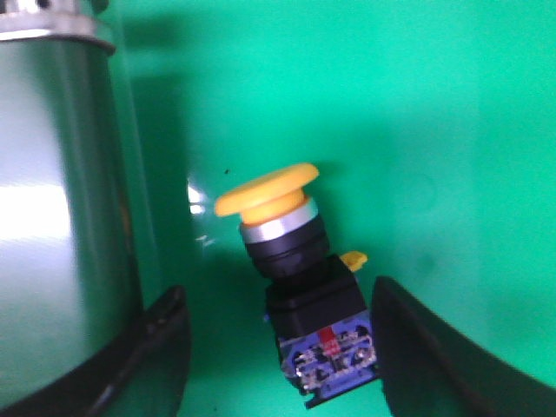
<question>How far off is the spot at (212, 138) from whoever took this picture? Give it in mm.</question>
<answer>167 mm</answer>
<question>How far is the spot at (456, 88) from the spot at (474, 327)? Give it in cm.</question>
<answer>10.0 cm</answer>
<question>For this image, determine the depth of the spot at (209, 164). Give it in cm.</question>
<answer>16.7 cm</answer>
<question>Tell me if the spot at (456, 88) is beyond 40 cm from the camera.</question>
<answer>no</answer>
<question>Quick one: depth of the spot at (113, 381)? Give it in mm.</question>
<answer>72 mm</answer>
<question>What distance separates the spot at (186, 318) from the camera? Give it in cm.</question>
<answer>10.7 cm</answer>
